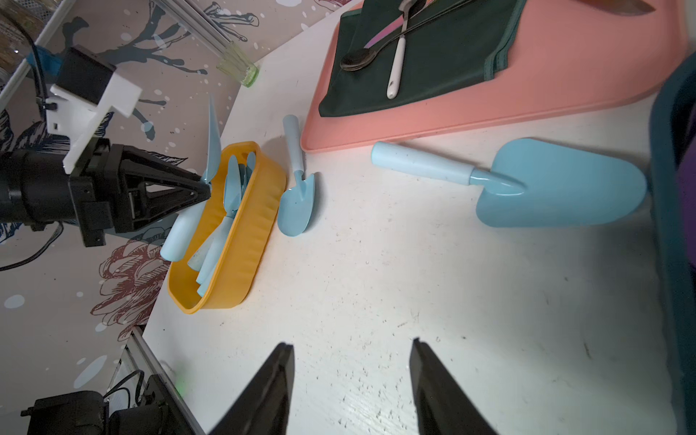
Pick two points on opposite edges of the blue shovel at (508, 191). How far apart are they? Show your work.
Physical size ≈ 6.8 cm
Opposite edges: (508, 142), (509, 227)
Apparent size = √((509 - 508)² + (227 - 142)²) = 85 px
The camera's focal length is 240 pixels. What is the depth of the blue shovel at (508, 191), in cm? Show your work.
Distance from the camera = focal length × physical size / apparent size = 240 × 6.8 / 85 = 19.2 cm
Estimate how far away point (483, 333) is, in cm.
18.2
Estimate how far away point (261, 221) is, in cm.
36.1
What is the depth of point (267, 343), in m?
0.311
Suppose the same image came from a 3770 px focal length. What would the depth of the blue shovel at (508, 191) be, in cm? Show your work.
Distance from the camera = focal length × physical size / apparent size = 3770 × 6.8 / 85 = 301.6 cm
